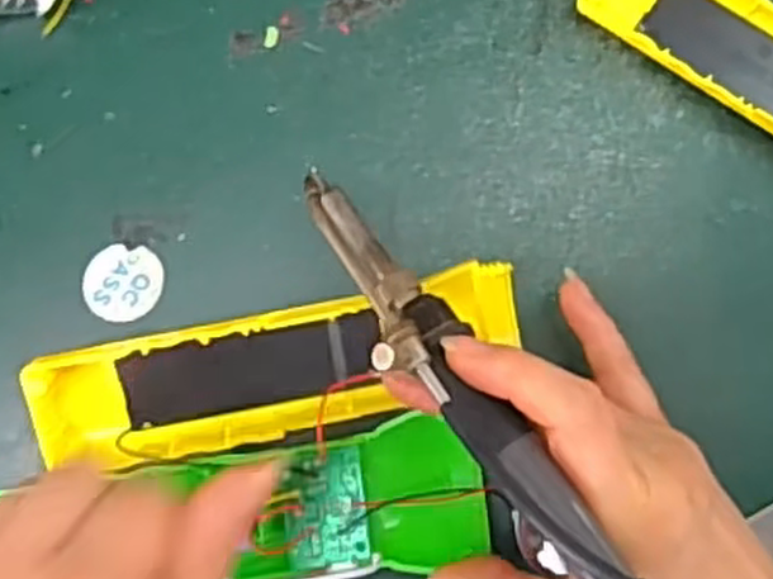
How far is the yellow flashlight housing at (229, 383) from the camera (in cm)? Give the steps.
Edge pixels: (31, 428), (517, 323)
True size ≈ 17.3 cm
Size in pixels = √((517 - 31)² + (428 - 323)²) = 497 px
Focal length ≈ 960 px
Distance = focal length · true size / size in pixels = 960 · 17.3 / 497 = 33.4 cm
